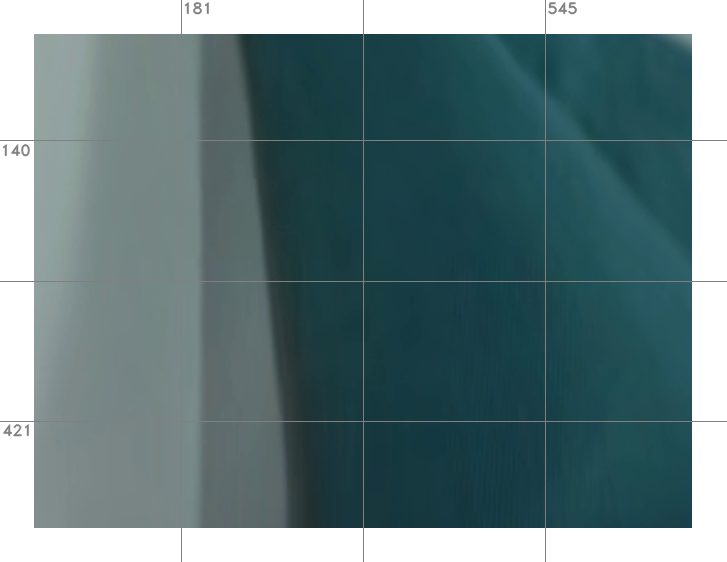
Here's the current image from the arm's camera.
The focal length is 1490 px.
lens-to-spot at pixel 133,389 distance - 214mm
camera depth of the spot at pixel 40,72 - 217mm
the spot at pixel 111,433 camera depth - 210mm
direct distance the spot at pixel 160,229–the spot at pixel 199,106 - 25mm
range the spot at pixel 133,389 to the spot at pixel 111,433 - 8mm
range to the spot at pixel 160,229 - 226mm
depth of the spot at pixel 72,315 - 211mm
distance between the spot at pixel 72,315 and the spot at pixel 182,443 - 25mm
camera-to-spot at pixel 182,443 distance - 219mm
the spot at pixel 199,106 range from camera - 240mm
